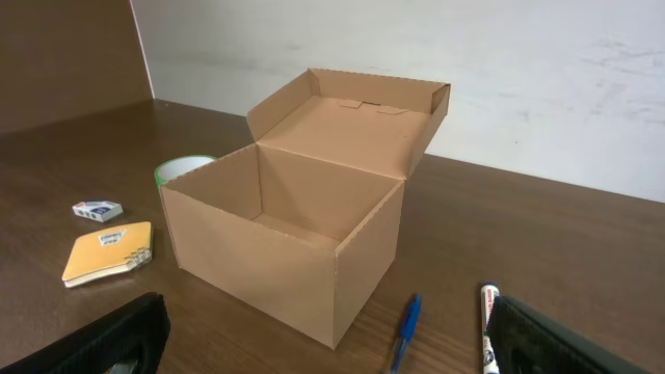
- nearer item, the spot at pixel column 481, row 109 vs the spot at pixel column 295, row 67: spot at pixel column 481, row 109
- the spot at pixel column 640, row 352/the spot at pixel column 167, row 260 closer to camera: spot at pixel column 640, row 352
